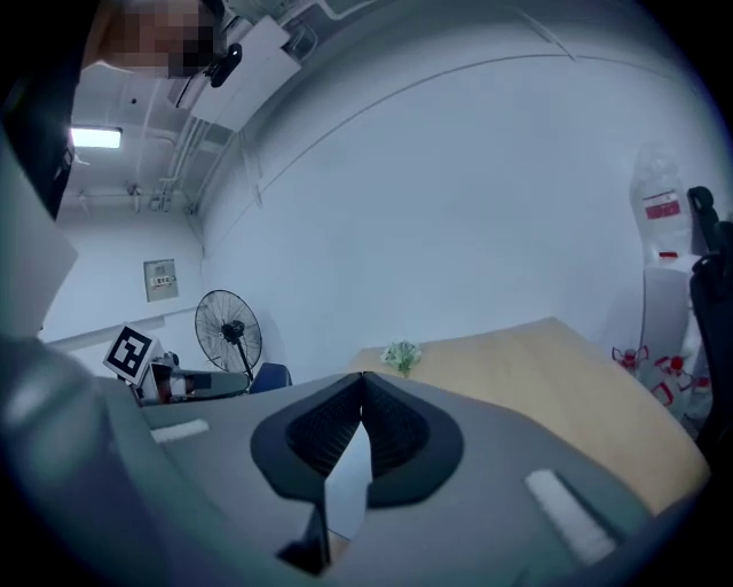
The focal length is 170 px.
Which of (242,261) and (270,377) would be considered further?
(242,261)

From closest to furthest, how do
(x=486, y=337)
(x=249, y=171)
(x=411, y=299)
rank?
(x=486, y=337)
(x=411, y=299)
(x=249, y=171)

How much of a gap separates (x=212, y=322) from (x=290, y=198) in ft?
4.695

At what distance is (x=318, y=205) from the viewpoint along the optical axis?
3.442ft

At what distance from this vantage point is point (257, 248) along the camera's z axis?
1410 millimetres

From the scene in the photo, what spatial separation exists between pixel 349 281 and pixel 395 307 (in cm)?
31.2

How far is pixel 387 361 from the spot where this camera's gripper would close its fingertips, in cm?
69.3

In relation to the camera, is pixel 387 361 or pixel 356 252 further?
pixel 356 252

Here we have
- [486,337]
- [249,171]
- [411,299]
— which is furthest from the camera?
[249,171]

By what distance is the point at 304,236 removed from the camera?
1139 mm

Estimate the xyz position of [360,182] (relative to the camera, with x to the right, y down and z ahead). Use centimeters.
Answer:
(-2.9, -62.8, 90.3)

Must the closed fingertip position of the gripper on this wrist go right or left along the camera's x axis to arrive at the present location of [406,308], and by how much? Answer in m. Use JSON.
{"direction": "right", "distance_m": 0.220}

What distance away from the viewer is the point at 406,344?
2.454 feet

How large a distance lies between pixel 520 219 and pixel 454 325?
1.923 feet

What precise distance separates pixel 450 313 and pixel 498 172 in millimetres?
718

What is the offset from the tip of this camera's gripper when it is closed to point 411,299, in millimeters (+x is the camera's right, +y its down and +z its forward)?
(245, -13, 765)

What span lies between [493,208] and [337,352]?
121.6 cm

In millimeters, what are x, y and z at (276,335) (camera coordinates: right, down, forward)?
(-793, 387, 1431)

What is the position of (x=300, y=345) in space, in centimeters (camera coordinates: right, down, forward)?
(-51.3, 42.6, 129.9)

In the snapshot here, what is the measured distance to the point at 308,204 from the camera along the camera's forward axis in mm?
1086

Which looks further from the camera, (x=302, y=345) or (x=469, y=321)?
(x=302, y=345)

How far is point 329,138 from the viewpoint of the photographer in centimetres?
94.3

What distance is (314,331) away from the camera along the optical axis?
120.9 cm

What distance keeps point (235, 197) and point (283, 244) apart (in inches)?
42.64

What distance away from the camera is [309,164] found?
3.407 feet

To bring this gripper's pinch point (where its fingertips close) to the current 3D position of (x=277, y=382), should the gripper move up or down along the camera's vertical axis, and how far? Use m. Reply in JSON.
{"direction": "down", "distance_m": 0.436}

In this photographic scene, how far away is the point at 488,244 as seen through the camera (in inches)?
26.56
